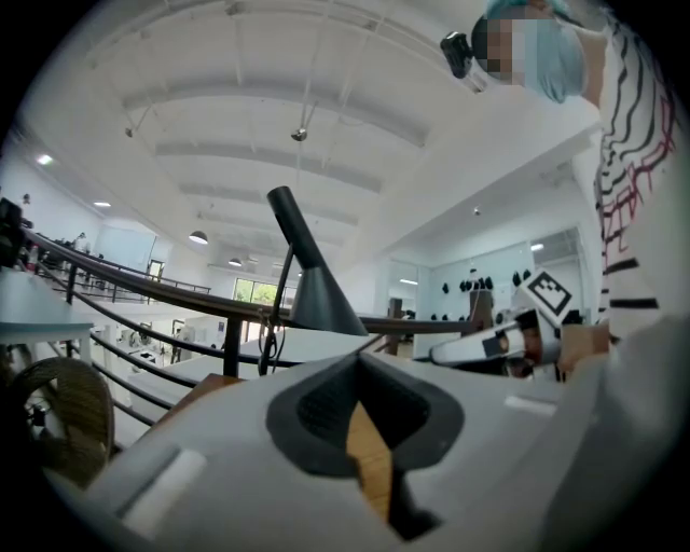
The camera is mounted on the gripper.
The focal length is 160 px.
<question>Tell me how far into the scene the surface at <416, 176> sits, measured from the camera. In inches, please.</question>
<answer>103.9</answer>
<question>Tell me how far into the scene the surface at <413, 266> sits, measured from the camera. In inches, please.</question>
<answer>201.5</answer>
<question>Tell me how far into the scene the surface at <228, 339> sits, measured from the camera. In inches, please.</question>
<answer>23.4</answer>
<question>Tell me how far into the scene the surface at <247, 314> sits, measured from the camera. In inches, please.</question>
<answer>25.1</answer>
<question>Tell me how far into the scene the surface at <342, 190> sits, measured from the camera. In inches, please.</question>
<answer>156.1</answer>
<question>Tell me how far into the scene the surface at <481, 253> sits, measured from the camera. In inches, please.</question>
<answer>127.1</answer>
